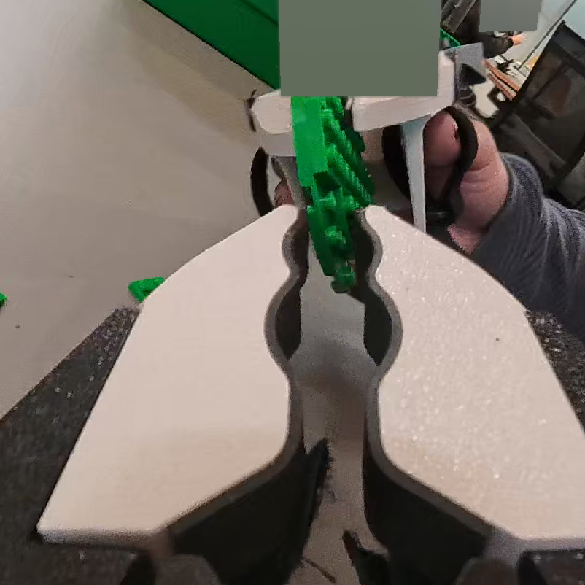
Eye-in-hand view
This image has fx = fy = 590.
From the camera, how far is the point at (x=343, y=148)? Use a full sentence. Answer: From the lens, the point at (x=343, y=148) is about 13.7 cm away.
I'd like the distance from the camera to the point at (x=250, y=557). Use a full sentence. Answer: Relative to the camera, the point at (x=250, y=557) sits at a depth of 7.5 cm.
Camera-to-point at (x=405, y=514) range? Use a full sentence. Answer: As far as I can tell, the point at (x=405, y=514) is 7.2 cm from the camera.
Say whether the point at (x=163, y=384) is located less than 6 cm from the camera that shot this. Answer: Nope
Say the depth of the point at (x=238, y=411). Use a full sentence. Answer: The point at (x=238, y=411) lies at roughly 7.9 cm from the camera.
